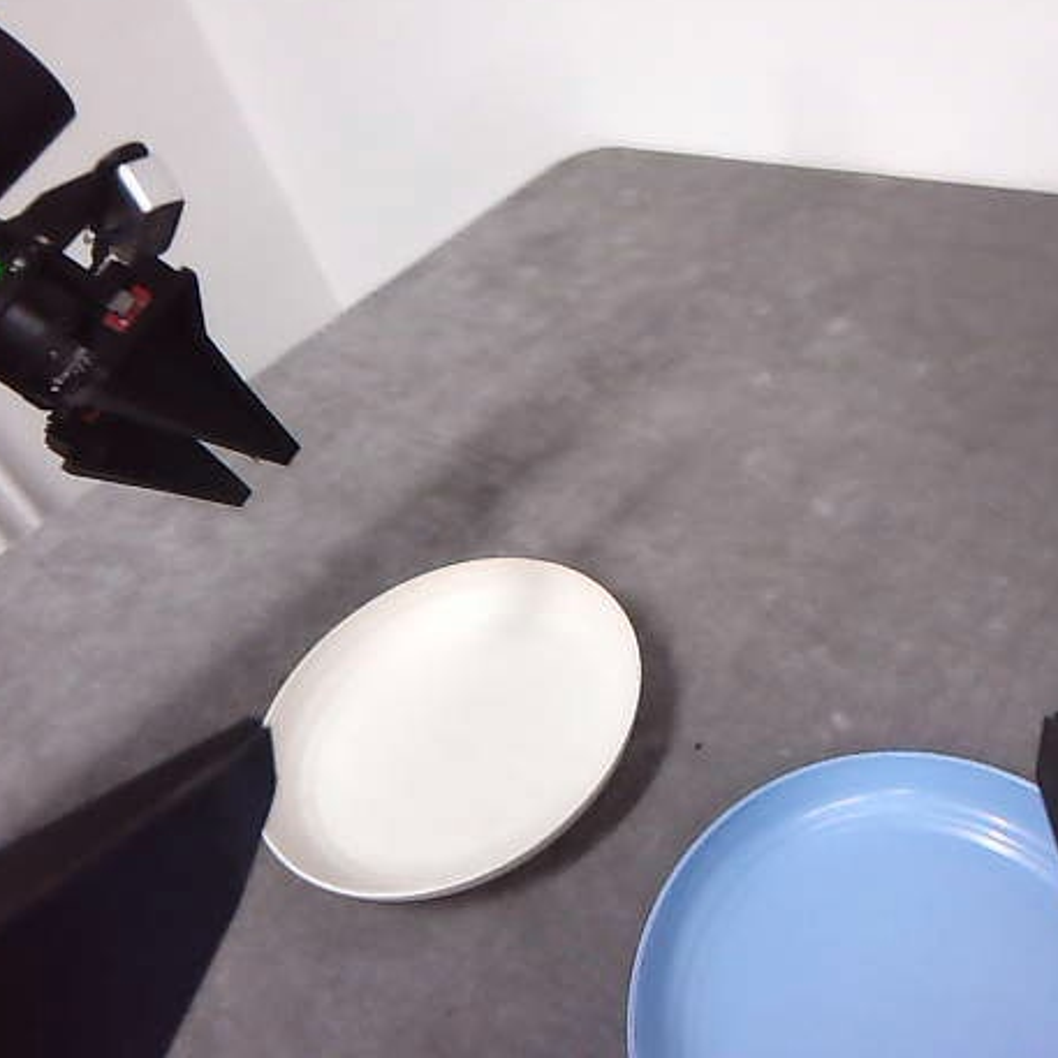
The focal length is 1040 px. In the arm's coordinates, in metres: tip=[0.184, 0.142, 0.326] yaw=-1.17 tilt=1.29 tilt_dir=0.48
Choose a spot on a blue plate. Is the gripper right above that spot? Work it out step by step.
Blue plate: pixel (876, 906)
Spot straight below the gripper: below the image
Gap right in the image ≈ 0.008 m
Gap up in the image ≈ 0.147 m
Image right, in the arm's axes = (cos(yaw), sin(yaw)) = (cos(-1.17), sin(-1.17)) = (0.390, -0.921)
Image up, in the arm's axes = (-sin(yaw), cos(yaw)) = (0.921, 0.390)
Move = gap right × image right + gap up × image up = 0.008 × (0.390, -0.921) + 0.147 × (0.921, 0.390) = (0.139, 0.050) m
Goal = tip + move = (0.184, 0.142) + (0.139, 0.050) = (0.323, 0.192) m
Distance to move = √(0.139² + 0.050²) = 0.148 m
Lined up (within 0.02 m)? 0.148 ≥ 0.02, so no
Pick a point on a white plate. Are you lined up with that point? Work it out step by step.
White plate: pixel (459, 716)
Spot straight below the gripper: below the image
Gap right in the image ≈ -0.183 m
Gap up in the image ≈ 0.276 m
Image right, in the arm's axes = (cos(yaw), sin(yaw)) = (cos(-1.17), sin(-1.17)) = (0.390, -0.921)
Image up, in the arm's axes = (-sin(yaw), cos(yaw)) = (0.921, 0.390)
Move = gap right × image right + gap up × image up = -0.183 × (0.390, -0.921) + 0.276 × (0.921, 0.390) = (0.183, 0.276) m
Goal = tip + move = (0.184, 0.142) + (0.183, 0.276) = (0.367, 0.418) m
Distance to move = √(0.183² + 0.276²) = 0.331 m
Lined up (within 0.02 m)? 0.331 ≥ 0.02, so no
